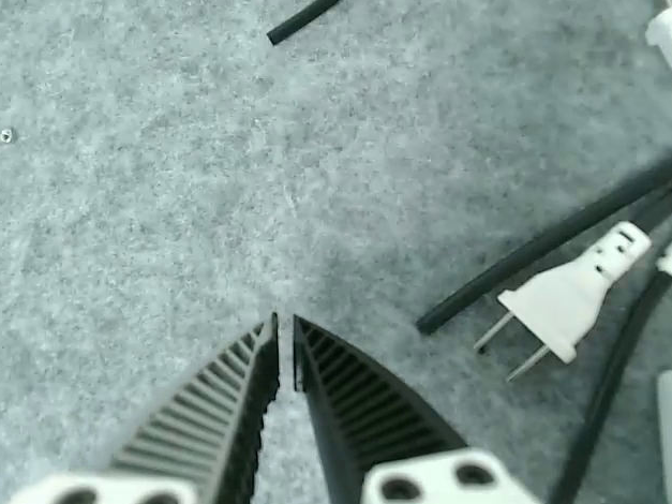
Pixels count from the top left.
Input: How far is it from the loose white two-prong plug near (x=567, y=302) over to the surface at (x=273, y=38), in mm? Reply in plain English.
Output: Straight-line distance, the loose white two-prong plug near (x=567, y=302) to the surface at (x=273, y=38): 126 millimetres.
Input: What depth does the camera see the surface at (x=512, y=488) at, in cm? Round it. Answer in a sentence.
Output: The distance from the camera to the surface at (x=512, y=488) is 6 centimetres.
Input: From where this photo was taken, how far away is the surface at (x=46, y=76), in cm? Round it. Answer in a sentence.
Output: From where the picture was taken, the surface at (x=46, y=76) is about 18 centimetres away.
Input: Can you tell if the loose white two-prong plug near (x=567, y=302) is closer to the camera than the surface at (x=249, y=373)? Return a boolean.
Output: False
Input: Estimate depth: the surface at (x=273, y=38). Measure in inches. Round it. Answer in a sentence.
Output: The depth of the surface at (x=273, y=38) is 7 inches.
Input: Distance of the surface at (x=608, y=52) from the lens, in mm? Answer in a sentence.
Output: From the viewpoint of this photo, the surface at (x=608, y=52) is 146 millimetres away.
